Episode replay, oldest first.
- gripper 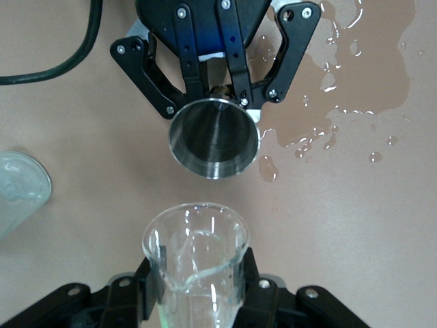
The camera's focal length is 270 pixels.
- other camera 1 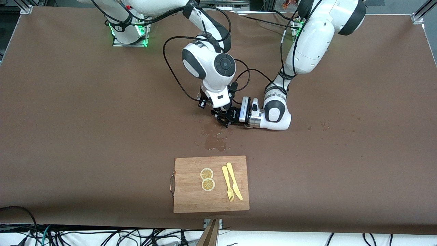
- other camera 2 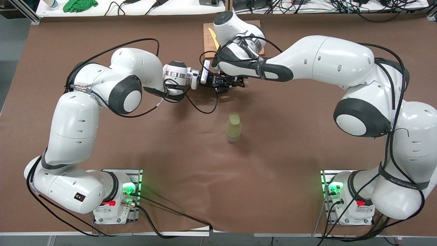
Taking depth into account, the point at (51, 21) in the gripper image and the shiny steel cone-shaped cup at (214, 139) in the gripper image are 20.0 centimeters apart.
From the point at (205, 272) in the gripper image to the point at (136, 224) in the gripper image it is 21.3 centimeters.
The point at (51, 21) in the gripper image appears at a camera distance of 23.0 centimeters.
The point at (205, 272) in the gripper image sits 12.7 centimeters from the camera.
